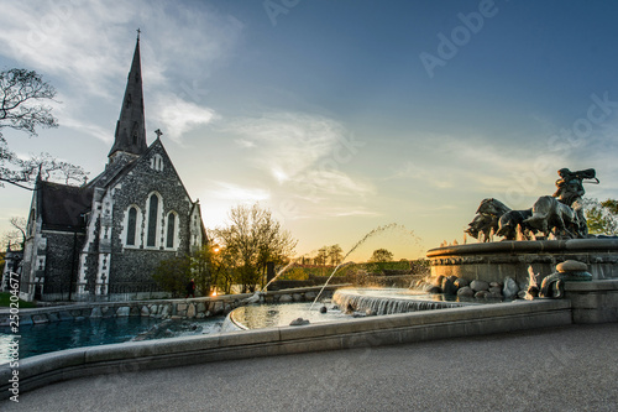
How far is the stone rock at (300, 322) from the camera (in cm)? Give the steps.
Endpoints: (289, 324), (309, 322)
True span ≈ 38.1 cm
Span in the image = √((309 - 289)² + (324 - 322)²) = 20 px
Focal length ≈ 340 px
Distance = focal length · true span / span in the image = 340 · 38.1 / 20 = 647.7 cm
